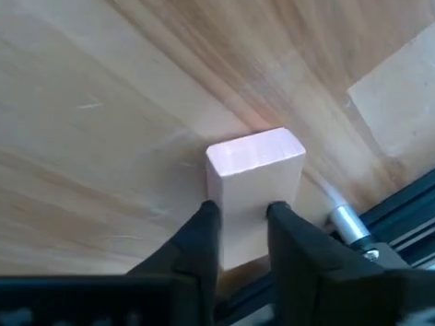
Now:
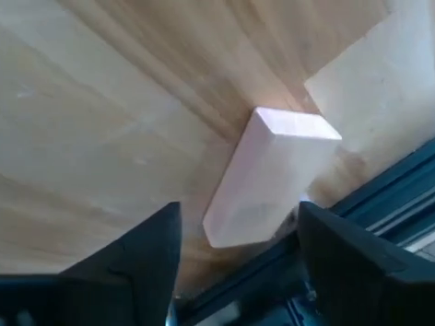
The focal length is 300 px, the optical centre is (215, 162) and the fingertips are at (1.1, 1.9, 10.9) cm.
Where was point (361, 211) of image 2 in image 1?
[397, 217]
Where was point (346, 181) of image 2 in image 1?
[385, 185]
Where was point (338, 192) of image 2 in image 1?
[376, 195]
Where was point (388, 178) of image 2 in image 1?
[427, 182]
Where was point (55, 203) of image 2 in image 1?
[113, 205]
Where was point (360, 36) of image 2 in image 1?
[405, 42]
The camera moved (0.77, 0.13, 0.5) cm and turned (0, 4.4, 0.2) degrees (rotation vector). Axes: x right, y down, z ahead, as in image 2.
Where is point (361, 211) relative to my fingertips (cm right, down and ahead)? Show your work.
Same point in image 1: (397, 217)
Lens distortion: small
With the camera's turn undone = (397, 217) rotated by (0, -4.4, -0.2) degrees = (367, 214)
Disparity in x = 367 - 361 = 6 px, too small to triangulate
Estimated depth ≈ 16.1 cm
Right of the camera = (x - centre x) * depth / focal length = (361 - 215) * 16.1 / 300 = 7.8 cm
Down from the camera = (y - centre y) * depth / focal length = (211 - 162) * 16.1 / 300 = 2.6 cm
From the fingertips = (right, down, depth) - fingertips = (7.8, 2.6, 16.1) - (1.1, 1.9, 10.9) = (6.7, 0.7, 5.2) cm
If I closed now, would that point be between the fingertips? no
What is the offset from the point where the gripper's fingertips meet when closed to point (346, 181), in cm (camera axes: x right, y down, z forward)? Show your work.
Same point in image 1: (385, 185)
Lens distortion: small
With the camera's turn undone = (385, 185) rotated by (0, -4.4, -0.2) degrees = (356, 184)
Disparity in x = 356 - 346 = 10 px
Pixels from centre = 356 - 215 = 141 px
Depth = (focal length * move right - pixels from centre * move ahead) / disparity = (300 * 0.77 - 141 * 0.5) / 10 = (231 - 70.5) / 10 = 160.5 / 10 = 16.1 cm
Right of the camera = (x - centre x) * depth / focal length = (346 - 215) * 16.1 / 300 = 7.0 cm
Down from the camera = (y - centre y) * depth / focal length = (181 - 162) * 16.1 / 300 = 1.0 cm
From the fingertips = (right, down, depth) - fingertips = (7.0, 1.0, 16.1) - (1.1, 1.9, 10.9) = (5.9, -0.9, 5.2) cm
If I closed now, would that point be between the fingertips? no
